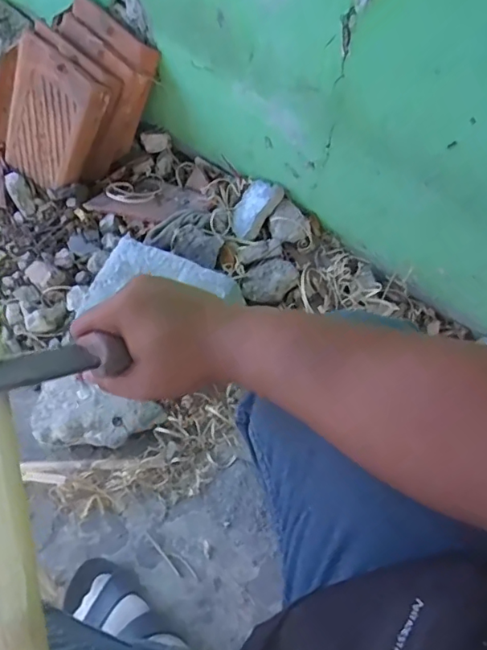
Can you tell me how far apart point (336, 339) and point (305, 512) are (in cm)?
14.2

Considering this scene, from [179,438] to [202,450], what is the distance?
1.59 inches

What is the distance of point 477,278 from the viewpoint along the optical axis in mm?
729

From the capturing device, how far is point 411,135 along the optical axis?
64.4cm

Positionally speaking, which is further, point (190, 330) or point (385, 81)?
point (385, 81)

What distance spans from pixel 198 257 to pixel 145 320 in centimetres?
55.2

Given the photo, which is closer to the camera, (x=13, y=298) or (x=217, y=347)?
(x=217, y=347)

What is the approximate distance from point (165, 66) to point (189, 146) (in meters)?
0.155

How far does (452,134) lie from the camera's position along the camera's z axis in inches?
23.47

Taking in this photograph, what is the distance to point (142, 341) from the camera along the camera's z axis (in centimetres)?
35.0

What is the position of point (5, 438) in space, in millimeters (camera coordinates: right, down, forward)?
(-138, 66, 302)

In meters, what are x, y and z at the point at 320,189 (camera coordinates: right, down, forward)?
(0.122, -0.215, 0.825)

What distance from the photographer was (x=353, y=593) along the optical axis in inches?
12.34

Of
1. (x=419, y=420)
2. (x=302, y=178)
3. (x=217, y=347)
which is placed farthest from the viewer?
(x=302, y=178)

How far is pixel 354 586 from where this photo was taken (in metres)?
0.319

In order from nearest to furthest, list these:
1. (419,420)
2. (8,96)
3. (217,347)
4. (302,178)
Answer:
(419,420)
(217,347)
(302,178)
(8,96)

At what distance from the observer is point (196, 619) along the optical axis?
682 millimetres

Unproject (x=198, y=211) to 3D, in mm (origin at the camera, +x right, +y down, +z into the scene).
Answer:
(-79, -201, 919)

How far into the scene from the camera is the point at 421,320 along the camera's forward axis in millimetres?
857

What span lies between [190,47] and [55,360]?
24.83 inches

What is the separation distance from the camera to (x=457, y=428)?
0.292 metres

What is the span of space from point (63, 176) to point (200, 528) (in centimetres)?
64.9

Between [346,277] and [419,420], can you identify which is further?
[346,277]
